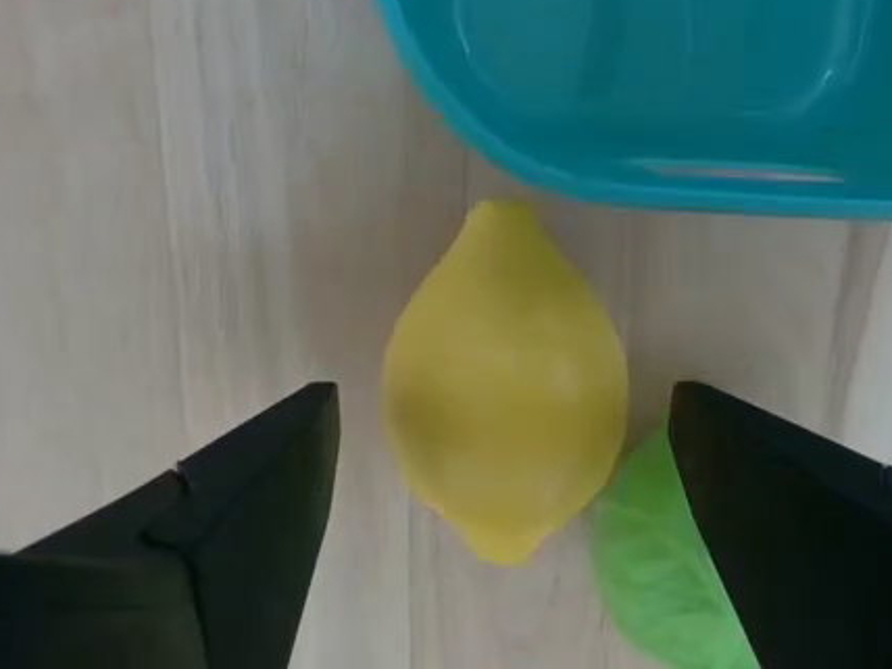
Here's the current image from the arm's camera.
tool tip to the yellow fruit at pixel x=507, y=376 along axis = 0.3 in.
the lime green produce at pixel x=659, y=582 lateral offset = Right 1.1 in.
